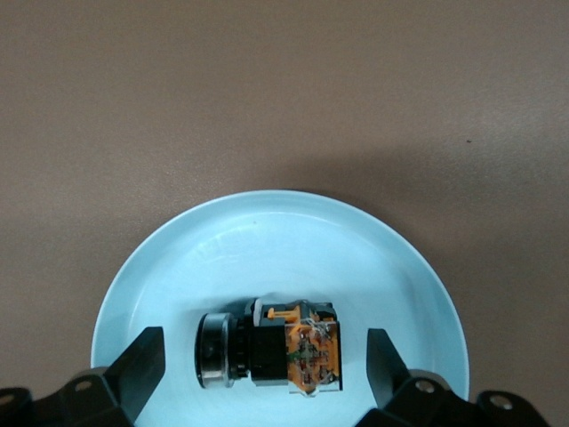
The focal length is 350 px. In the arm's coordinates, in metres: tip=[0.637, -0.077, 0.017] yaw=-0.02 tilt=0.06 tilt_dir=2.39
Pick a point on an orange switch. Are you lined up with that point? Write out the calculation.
Orange switch: pixel (271, 357)
Where the gripper would land: (265, 347)
Gap right in the image ≈ 0.003 m
Gap up in the image ≈ 0.000 m
Image right, in the arm's axes = (cos(yaw), sin(yaw)) = (cos(-0.02), sin(-0.02)) = (1.000, -0.020)
Image up, in the arm's axes = (-sin(yaw), cos(yaw)) = (0.020, 1.000)
Move = gap right × image right + gap up × image up = 0.003 × (1.000, -0.020) + 0.000 × (0.020, 1.000) = (0.003, 0.000) m
New position = tip + move = (0.637, -0.077) + (0.003, 0.000) = (0.640, -0.077) m
Distance to move = √(0.003² + 0.000²) = 0.003 m
Lined up (within 0.02 m)? 0.003 < 0.02, so yes
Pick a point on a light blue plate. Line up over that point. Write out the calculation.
Light blue plate: pixel (268, 218)
Where the gripper would land: (265, 347)
Gap right in the image ≈ 0.001 m
Gap up in the image ≈ 0.061 m
Image right, in the arm's axes = (cos(yaw), sin(yaw)) = (cos(-0.02), sin(-0.02)) = (1.000, -0.020)
Image up, in the arm's axes = (-sin(yaw), cos(yaw)) = (0.020, 1.000)
Move = gap right × image right + gap up × image up = 0.001 × (1.000, -0.020) + 0.061 × (0.020, 1.000) = (0.002, 0.061) m
New position = tip + move = (0.637, -0.077) + (0.002, 0.061) = (0.639, -0.016) m
Distance to move = √(0.002² + 0.061²) = 0.061 m
Already lined up (within 0.02 m)? 0.061 ≥ 0.02, so no
